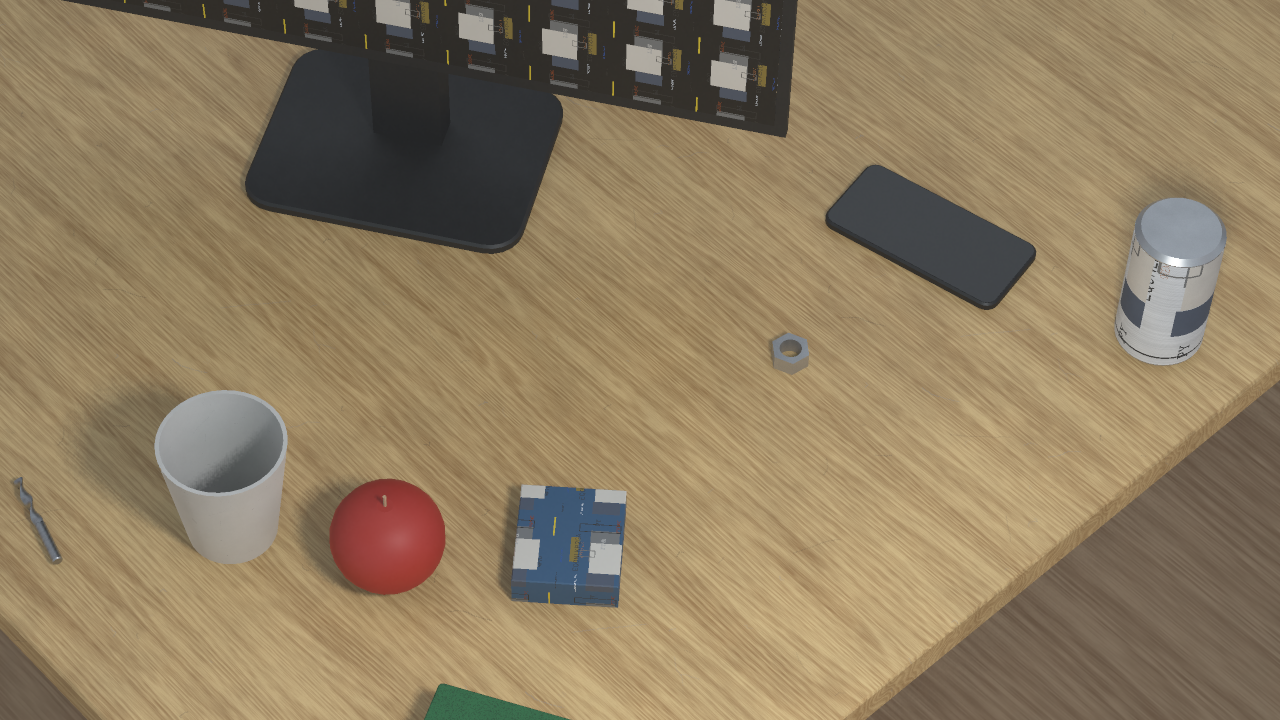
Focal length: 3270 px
1. What distance separates the box located at [569, 546] from the can located at [1169, 281] in m? Round it.
That's roughly 0.5 metres.
2. How far does the camera sit from pixel [184, 514] in m? Round it.
Somewhere near 2.3 metres.
3. the depth at the box located at [569, 546] in m? Round it.
2.3 metres, roughly.
4. Can you estimate how far pixel [604, 71] is from the monitor located at [470, 133] in m? Round it.
0.2 metres
5. How far away from the viewer does the can located at [1169, 281] sit in m? Round it.
Depth: 2.3 metres.
6. Straight-line distance, pixel [184, 514] to pixel [1143, 211] in m? Round it.
Estimated: 0.7 metres.
